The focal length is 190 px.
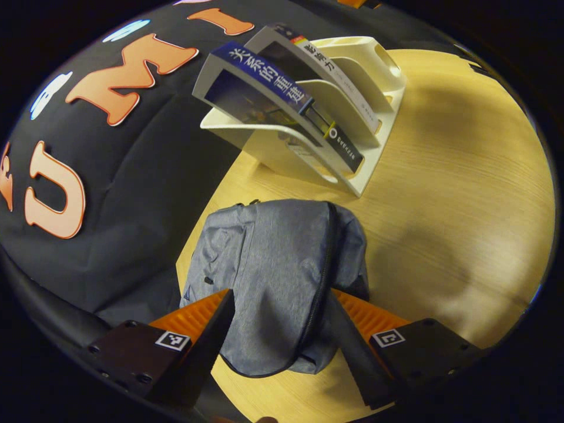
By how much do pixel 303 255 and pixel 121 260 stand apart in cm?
61.8

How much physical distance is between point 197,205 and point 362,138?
1.754 ft

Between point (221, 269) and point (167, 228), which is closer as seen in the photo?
point (221, 269)

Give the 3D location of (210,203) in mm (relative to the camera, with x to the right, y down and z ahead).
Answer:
(-239, -31, 591)

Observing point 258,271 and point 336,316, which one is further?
point 258,271

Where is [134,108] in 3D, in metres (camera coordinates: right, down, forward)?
(-0.403, -0.328, 0.321)

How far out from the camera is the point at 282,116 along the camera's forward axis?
198 mm

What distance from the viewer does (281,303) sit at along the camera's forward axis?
0.18 m

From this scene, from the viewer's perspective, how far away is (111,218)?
0.39 metres

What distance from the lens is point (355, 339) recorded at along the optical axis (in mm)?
71

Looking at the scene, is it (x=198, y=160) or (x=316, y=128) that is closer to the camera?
(x=316, y=128)

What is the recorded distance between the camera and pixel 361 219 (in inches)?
8.62

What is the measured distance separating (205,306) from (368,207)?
0.21 metres

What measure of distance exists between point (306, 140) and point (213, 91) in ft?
0.52

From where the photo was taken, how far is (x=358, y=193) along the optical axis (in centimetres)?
22.8

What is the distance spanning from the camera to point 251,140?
0.756ft

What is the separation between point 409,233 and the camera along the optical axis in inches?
6.66

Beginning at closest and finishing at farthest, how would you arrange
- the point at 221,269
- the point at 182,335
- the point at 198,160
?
the point at 182,335, the point at 221,269, the point at 198,160

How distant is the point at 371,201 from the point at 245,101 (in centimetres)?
21.5

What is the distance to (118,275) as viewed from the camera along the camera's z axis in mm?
433

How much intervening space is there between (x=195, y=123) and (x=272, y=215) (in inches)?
17.56

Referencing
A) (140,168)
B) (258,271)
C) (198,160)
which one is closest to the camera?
(258,271)

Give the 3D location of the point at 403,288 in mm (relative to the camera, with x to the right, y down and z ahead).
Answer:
(124, 87, 147)
